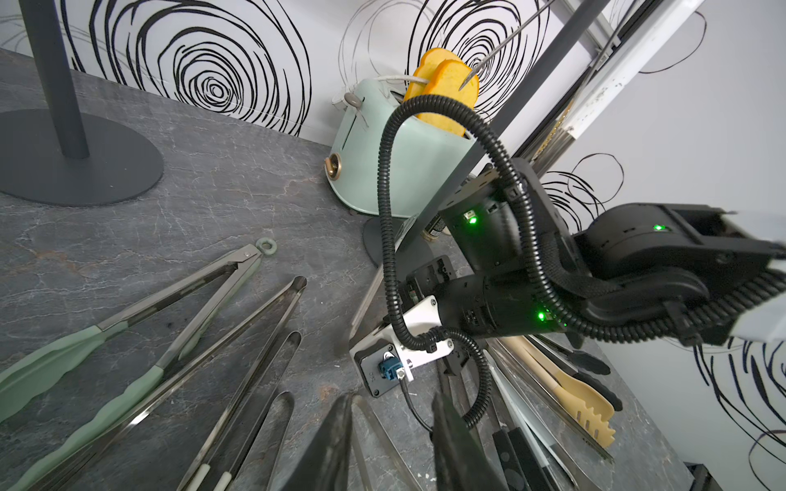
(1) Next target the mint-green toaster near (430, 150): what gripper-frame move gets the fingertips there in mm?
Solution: 59 mm to the right / 25 mm up / 361 mm forward
